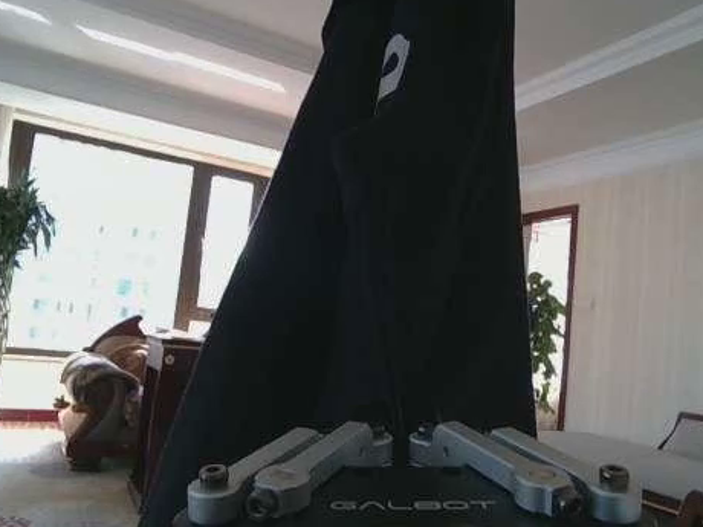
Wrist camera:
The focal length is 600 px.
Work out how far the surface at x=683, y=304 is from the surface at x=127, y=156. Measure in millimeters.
3889 mm
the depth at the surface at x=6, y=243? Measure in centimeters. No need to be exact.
337 cm
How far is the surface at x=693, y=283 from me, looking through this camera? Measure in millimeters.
3406 mm
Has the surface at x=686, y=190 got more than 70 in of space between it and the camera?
yes
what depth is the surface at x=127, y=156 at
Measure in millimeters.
4478 mm
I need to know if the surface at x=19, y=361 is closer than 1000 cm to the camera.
yes
